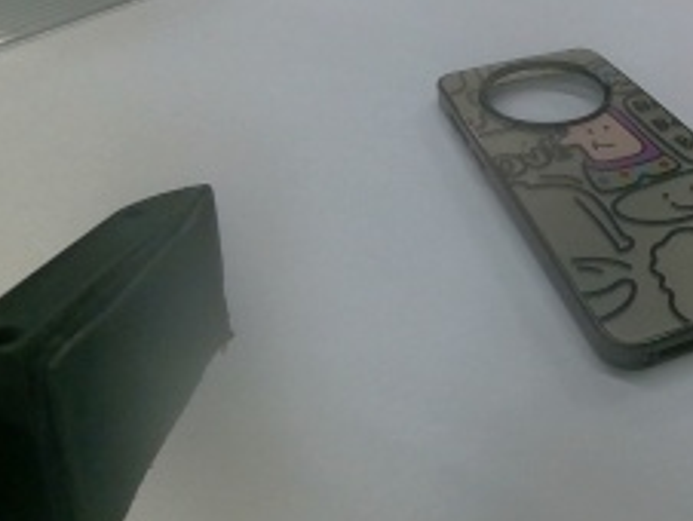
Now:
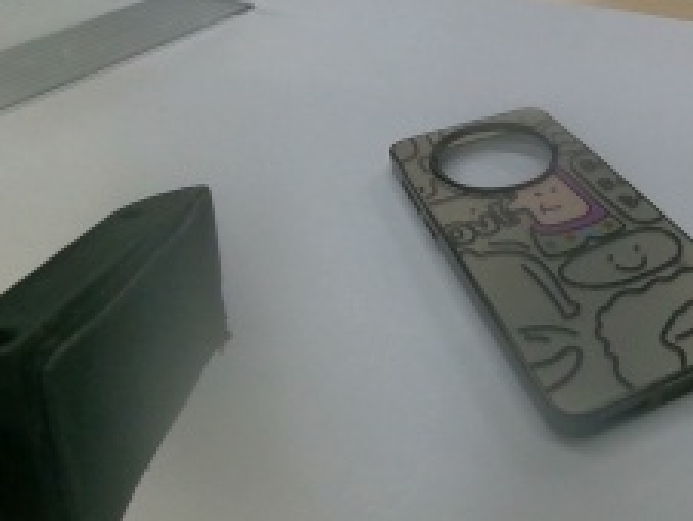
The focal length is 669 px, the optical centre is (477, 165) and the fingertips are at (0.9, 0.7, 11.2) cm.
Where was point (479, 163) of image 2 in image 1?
[530, 99]
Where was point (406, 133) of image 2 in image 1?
[454, 67]
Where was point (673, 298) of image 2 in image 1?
out of view
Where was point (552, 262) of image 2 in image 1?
[606, 197]
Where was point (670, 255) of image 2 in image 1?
out of view
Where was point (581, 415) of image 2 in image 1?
[635, 346]
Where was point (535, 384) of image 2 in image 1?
[587, 313]
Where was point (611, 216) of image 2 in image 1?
[666, 155]
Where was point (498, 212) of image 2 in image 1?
[549, 147]
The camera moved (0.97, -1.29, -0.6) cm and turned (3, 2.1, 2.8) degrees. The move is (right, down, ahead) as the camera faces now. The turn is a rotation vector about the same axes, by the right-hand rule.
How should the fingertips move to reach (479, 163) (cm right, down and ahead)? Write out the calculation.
In image 1: (530, 99)
Lens distortion: small
With the camera's turn undone = (530, 99) rotated by (-3, -2.1, -2.8) degrees = (503, 132)
Disparity in y = 132 - 163 = -31 px
Pixels from centre = 132 - 165 = -33 px
Depth = (focal length * move down - pixels from centre * move ahead) / disparity = (669 * (-1.29) - (-33) * (-0.6)) / (-31) = (-863.01 - 19.8) / (-31) = -882.81 / (-31) = 28.5 cm
Right of the camera = (x - centre x) * depth / focal length = (479 - 477) * 28.5 / 669 = 0.1 cm
Down from the camera = (y - centre y) * depth / focal length = (163 - 165) * 28.5 / 669 = -0.1 cm
From the fingertips = (right, down, depth) - fingertips = (0.1, -0.1, 28.5) - (0.9, 0.7, 11.2) = (-0.8, -0.8, 17.3) cm
Would closing now pinch that exact spot? no
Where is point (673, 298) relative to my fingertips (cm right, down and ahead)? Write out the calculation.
In image 1: out of view, so can't triangulate
Estimated depth: about 21.4 cm
Right of the camera = (x - centre x) * depth / focal length = (673 - 477) * 21.4 / 669 = 6.3 cm
Down from the camera = (y - centre y) * depth / focal length = (298 - 165) * 21.4 / 669 = 4.3 cm
From the fingertips = (right, down, depth) - fingertips = (6.3, 4.3, 21.4) - (0.9, 0.7, 11.2) = (5.4, 3.6, 10.2) cm
Would closing now pinch that exact spot? no
